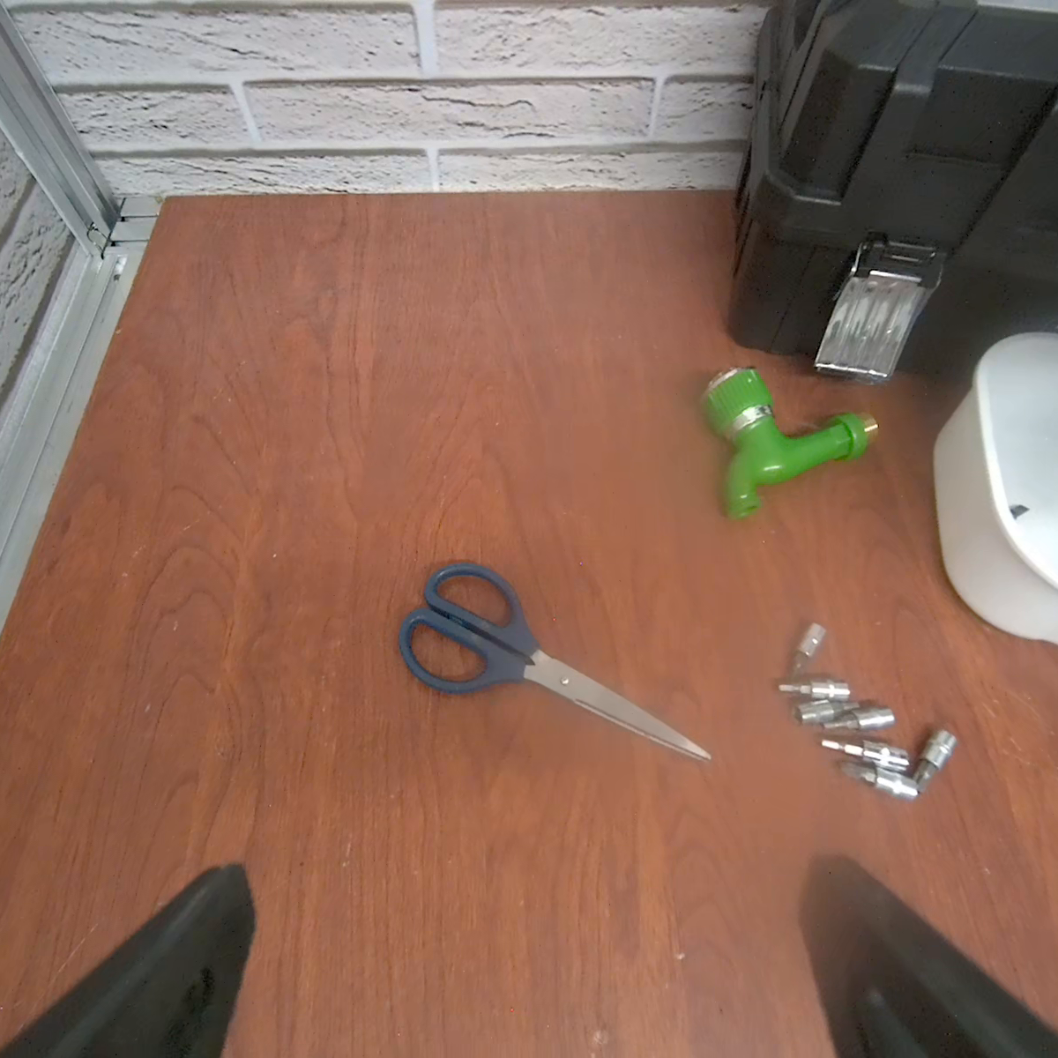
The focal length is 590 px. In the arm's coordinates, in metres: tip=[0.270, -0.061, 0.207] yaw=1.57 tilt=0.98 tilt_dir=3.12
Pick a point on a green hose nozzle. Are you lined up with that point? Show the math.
Green hose nozzle: at (771, 457)
Where the gripper would land, going straight down: (525, 892)
Error right in the image ≈ 0.144 m
Error up in the image ≈ 0.207 m
Image right, in the arm's axes = (cos(yaw), sin(yaw)) = (cos(1.57), sin(1.57)) = (0.001, 1.000)
Image up, in the arm's axes = (-sin(yaw), cos(yaw)) = (-1.000, 0.001)
Move = error right · image right + error up · image up = 0.144 · (0.001, 1.000) + 0.207 · (-1.000, 0.001) = (-0.207, 0.144) m
Goal = tip + move = (0.270, -0.061) + (-0.207, 0.144) = (0.063, 0.083) m
Length of the move = √((-0.207)² + 0.144²) = 0.252 m
Lined up (within 0.02 m)? 0.252 ≥ 0.02, so no
